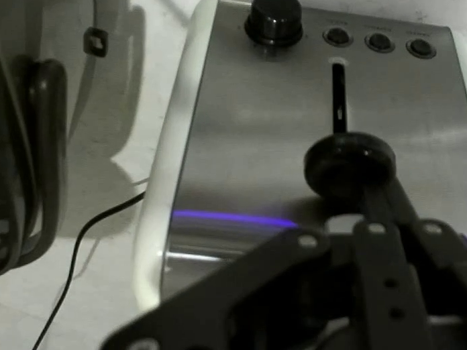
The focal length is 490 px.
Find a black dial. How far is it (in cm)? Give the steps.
Location: (274, 19)
Edges: (247, 18), (301, 18)
Span in pixels = 301 - 247 = 54 px
Real span ~ 2.7 cm
Distance = focal length * real span / span in pixels = 490 * 2.7 / 54 = 24.5 cm
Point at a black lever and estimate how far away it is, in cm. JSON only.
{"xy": [347, 163], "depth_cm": 16.6}
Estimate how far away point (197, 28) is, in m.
0.249
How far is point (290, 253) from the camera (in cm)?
11.5
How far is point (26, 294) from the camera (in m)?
0.688
